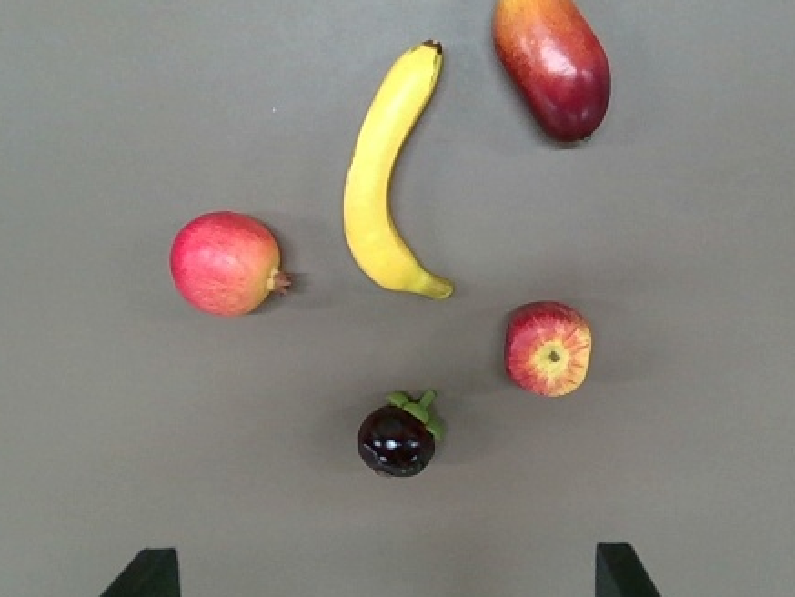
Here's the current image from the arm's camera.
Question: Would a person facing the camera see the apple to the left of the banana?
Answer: yes

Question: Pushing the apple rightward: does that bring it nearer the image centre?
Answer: no

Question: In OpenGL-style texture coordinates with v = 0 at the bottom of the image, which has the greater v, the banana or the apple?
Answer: the banana

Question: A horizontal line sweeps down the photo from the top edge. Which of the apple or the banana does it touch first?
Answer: the banana

